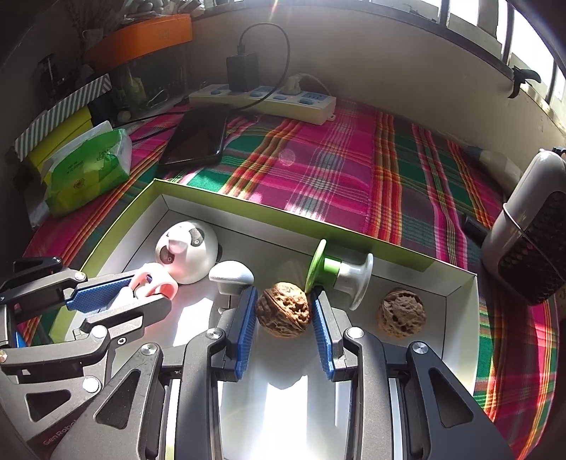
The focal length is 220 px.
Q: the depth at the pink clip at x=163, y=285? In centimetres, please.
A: ~11.3 cm
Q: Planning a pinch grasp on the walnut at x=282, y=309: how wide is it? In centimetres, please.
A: ~2.7 cm
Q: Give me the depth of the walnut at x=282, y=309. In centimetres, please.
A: ~10.1 cm
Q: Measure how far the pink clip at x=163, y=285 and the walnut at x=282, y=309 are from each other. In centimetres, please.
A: ~7.1 cm
